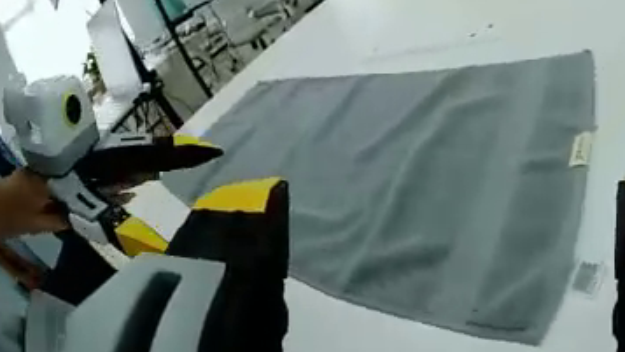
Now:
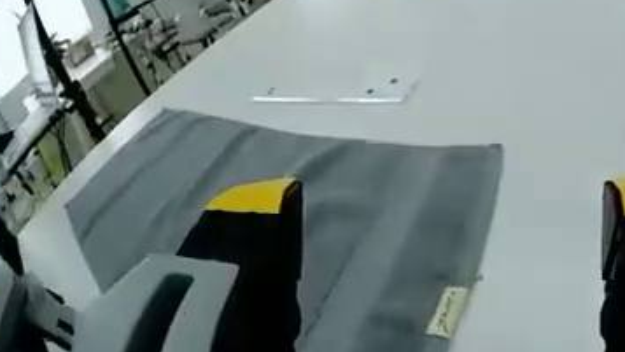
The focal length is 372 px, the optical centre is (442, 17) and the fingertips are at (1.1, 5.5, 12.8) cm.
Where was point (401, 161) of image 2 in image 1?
[516, 71]
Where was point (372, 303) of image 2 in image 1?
[522, 156]
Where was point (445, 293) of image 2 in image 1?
[576, 138]
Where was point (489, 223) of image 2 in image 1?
[594, 95]
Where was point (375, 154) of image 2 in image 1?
[492, 71]
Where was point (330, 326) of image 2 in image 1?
[491, 182]
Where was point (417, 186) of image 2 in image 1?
[535, 83]
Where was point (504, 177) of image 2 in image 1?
[597, 70]
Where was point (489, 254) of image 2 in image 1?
[599, 114]
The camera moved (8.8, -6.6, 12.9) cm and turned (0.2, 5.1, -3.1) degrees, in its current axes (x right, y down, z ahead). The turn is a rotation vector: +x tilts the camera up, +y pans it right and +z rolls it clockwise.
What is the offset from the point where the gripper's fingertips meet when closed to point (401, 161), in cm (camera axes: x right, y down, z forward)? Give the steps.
Same point in image 1: (516, 71)
Lens distortion: too large to triangulate
Depth ~ 33.9 cm
Right of the camera ~ -4.0 cm
Down from the camera ~ 14.0 cm
From the fingertips = (right, down, depth) - fingertips = (-4.0, 14.0, 33.9) - (1.1, 5.5, 12.8) = (-5.1, 8.5, 21.1) cm
If I closed now, would that point be between the fingertips? no
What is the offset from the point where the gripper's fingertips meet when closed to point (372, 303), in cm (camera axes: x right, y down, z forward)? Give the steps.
Same point in image 1: (522, 156)
Lens distortion: too large to triangulate
Depth ~ 20.3 cm
Right of the camera ~ -5.1 cm
Down from the camera ~ 20.5 cm
From the fingertips = (right, down, depth) - fingertips = (-5.1, 20.5, 20.3) - (1.1, 5.5, 12.8) = (-6.2, 15.0, 7.5) cm
If I closed now, would that point be between the fingertips? no
